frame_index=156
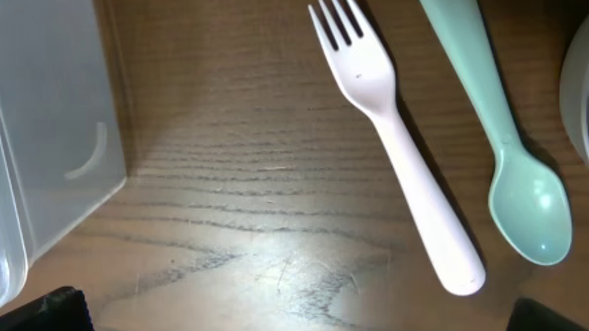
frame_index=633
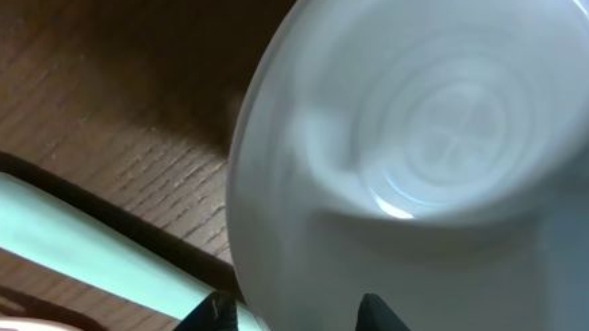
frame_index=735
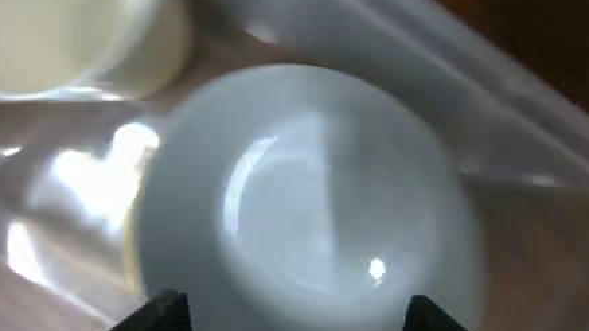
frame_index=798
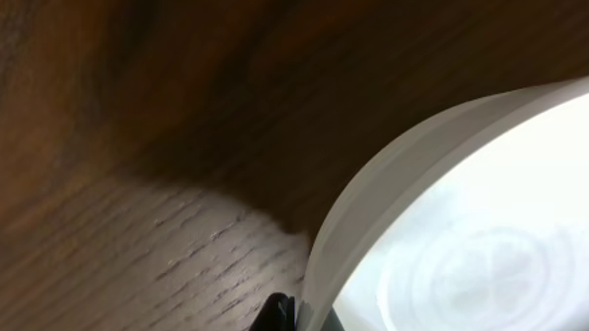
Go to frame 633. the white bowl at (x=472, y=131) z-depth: 0.119 metres
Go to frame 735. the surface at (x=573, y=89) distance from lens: 0.214 metres
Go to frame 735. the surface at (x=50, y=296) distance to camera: 0.213 metres
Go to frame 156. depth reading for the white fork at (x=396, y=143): 0.204 metres
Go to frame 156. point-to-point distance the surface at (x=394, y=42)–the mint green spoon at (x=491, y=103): 0.051 metres
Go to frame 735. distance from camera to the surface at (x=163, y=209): 0.158 metres
